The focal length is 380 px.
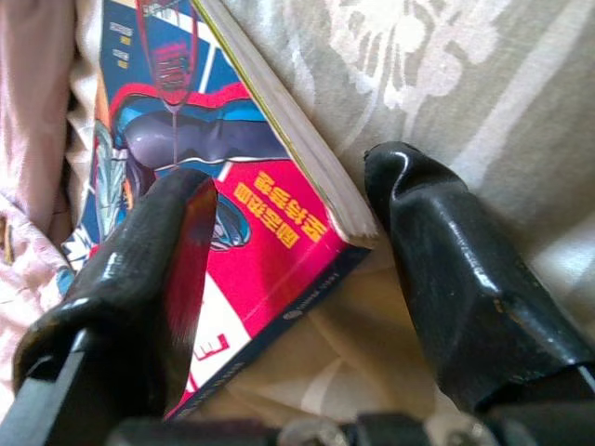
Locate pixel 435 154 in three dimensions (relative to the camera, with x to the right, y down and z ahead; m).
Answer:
(0.035, -0.016, 0.090)

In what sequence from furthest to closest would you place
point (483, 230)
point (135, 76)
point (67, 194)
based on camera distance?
point (67, 194) > point (135, 76) > point (483, 230)

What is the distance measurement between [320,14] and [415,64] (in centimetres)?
3.6

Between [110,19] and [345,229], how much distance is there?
0.168 m

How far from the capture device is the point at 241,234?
0.116 meters

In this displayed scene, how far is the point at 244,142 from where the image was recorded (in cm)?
11.1

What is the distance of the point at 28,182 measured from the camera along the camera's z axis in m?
0.292

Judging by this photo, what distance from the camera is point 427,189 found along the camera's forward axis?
2.82 inches

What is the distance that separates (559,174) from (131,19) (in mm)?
173

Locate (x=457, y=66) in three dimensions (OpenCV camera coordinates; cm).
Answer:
(3.7, -3.5, 8.3)

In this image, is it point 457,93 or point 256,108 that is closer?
point 457,93

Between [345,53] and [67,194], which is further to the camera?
[67,194]

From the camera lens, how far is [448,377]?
2.62 inches

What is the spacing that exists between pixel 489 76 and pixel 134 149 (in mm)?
141

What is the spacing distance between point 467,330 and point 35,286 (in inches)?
12.51

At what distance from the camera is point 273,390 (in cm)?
12.7

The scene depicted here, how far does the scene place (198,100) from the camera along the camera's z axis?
0.126m

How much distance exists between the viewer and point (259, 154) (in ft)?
0.350

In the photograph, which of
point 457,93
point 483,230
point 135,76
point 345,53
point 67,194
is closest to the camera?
point 483,230

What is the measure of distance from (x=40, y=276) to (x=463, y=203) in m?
0.310

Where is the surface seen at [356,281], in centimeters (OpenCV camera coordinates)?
(1.7, 1.7, 10.3)

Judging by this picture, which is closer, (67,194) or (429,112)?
(429,112)

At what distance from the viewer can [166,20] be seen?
0.462 feet
